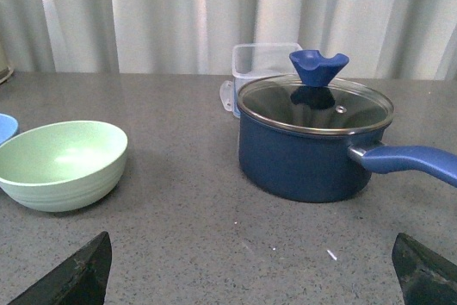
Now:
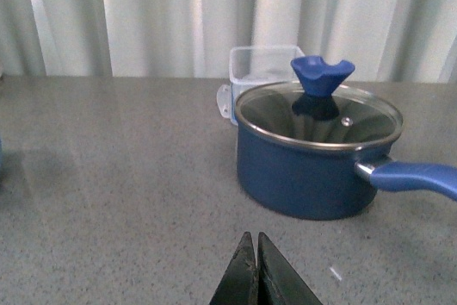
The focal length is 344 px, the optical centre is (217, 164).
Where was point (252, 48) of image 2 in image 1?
[254, 46]
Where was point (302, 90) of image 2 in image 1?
[300, 82]
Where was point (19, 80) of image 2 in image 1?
[30, 76]
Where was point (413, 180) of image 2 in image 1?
[400, 160]
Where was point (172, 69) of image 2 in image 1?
[177, 66]
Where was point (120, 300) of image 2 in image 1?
[131, 269]
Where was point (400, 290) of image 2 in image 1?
[389, 263]
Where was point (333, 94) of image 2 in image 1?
[329, 85]
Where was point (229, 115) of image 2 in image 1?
[232, 109]
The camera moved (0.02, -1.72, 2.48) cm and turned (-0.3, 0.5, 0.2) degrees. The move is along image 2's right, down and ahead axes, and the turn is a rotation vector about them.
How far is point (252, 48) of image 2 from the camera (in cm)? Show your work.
In image 1: (254, 46)
Lens distortion: small
With the camera's turn undone = (254, 46) rotated by (0.3, -0.5, -0.2) degrees = (251, 44)
Shift in y = 44 - 48 = -4 px, too small to triangulate
Depth by eye: about 69.2 cm
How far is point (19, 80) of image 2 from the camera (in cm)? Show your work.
In image 1: (30, 76)
Lens distortion: small
With the camera's turn undone = (30, 76) rotated by (0.3, -0.5, -0.2) degrees = (26, 74)
Shift in x = 26 - 19 = 7 px, too small to triangulate
Depth by eye: about 72.9 cm
